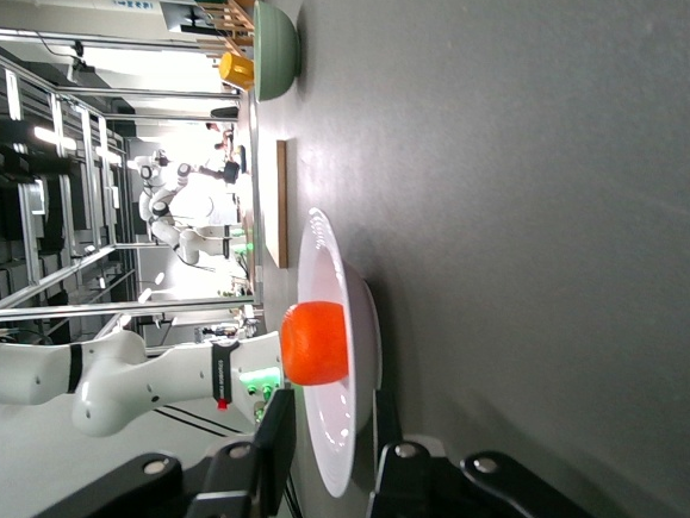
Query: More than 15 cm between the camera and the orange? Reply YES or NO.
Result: YES
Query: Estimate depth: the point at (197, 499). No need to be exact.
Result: 9 cm
